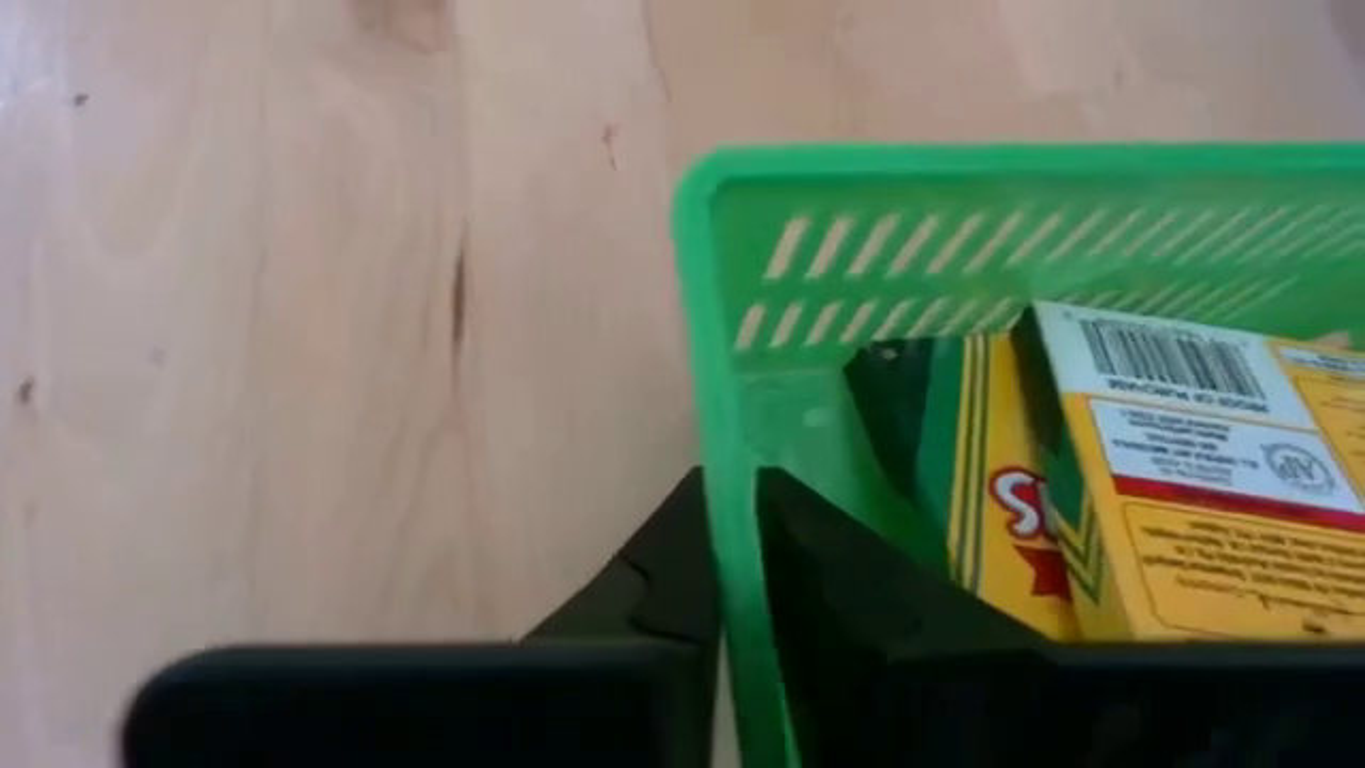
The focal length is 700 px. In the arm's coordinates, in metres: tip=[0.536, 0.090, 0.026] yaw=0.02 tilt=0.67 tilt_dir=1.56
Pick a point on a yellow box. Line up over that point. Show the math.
Yellow box: at (1201, 419)
Going straight down, the gripper lands at: (726, 522)
Offset right in the picture ≈ 0.077 m
Offset up in the picture ≈ 0.013 m
Picture right, in the arm's axes = (cos(yaw), sin(yaw)) = (cos(0.02), sin(0.02)) = (1.000, 0.020)
Picture up, in the arm's axes = (-sin(yaw), cos(yaw)) = (-0.020, 1.000)
Move = offset right × picture right + offset up × picture up = 0.077 × (1.000, 0.020) + 0.013 × (-0.020, 1.000) = (0.077, 0.015) m
New position = tip + move = (0.536, 0.090) + (0.077, 0.015) = (0.613, 0.105) m
Distance to move = √(0.077² + 0.015²) = 0.078 m
Already lined up (within 0.02 m)? 0.078 ≥ 0.02, so no
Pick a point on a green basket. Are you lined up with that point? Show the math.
Green basket: at (856, 244)
Going straight down, the gripper lands at: (726, 522)
Offset right in the picture ≈ 0.017 m
Offset up in the picture ≈ 0.037 m
Picture right, in the arm's axes = (cos(yaw), sin(yaw)) = (cos(0.02), sin(0.02)) = (1.000, 0.020)
Picture up, in the arm's axes = (-sin(yaw), cos(yaw)) = (-0.020, 1.000)
Move = offset right × picture right + offset up × picture up = 0.017 × (1.000, 0.020) + 0.037 × (-0.020, 1.000) = (0.016, 0.037) m
New position = tip + move = (0.536, 0.090) + (0.016, 0.037) = (0.552, 0.127) m
Distance to move = √(0.016² + 0.037²) = 0.040 m
Lined up (within 0.02 m)? 0.040 ≥ 0.02, so no
